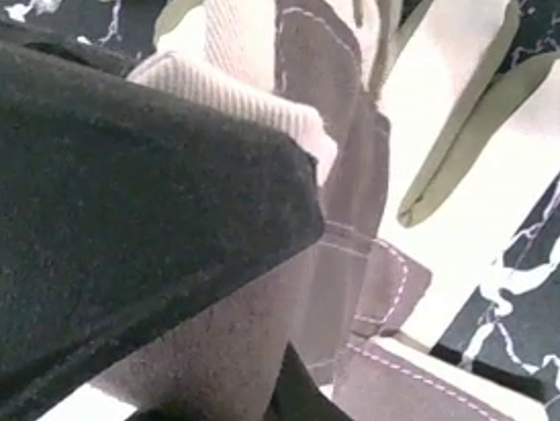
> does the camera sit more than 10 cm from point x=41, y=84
No.
